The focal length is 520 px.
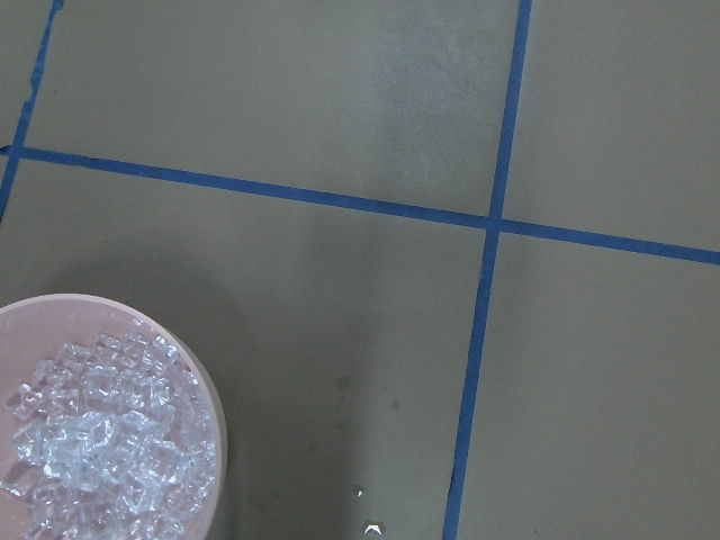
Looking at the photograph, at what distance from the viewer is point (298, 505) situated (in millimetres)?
383

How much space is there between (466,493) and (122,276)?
1.029 feet

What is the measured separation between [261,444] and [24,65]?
1.257 feet

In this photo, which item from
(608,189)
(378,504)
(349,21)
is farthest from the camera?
(349,21)

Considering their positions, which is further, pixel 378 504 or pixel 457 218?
pixel 457 218

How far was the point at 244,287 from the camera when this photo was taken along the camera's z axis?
0.411 m

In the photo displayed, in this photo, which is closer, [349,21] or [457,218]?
[457,218]

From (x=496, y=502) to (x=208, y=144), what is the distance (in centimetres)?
35.7

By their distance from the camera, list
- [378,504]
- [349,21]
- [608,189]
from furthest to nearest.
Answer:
1. [349,21]
2. [608,189]
3. [378,504]

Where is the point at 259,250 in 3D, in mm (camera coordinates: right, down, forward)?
(-81, -14, 414)

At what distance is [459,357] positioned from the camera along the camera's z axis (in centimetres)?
39.4

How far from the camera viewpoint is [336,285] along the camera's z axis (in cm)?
40.7

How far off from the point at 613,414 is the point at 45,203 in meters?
0.478

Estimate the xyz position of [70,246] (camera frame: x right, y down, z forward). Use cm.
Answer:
(-23.7, -1.7, 42.3)

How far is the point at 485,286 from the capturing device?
402 millimetres

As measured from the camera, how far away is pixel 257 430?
15.47 inches

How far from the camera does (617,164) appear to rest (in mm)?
411

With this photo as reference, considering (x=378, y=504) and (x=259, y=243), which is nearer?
(x=378, y=504)

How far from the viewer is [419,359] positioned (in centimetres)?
39.6

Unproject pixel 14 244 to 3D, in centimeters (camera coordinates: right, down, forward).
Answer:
(-28.5, -1.9, 42.6)

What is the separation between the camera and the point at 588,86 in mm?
422

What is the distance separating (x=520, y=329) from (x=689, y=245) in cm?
14.5

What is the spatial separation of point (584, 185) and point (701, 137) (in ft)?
0.332
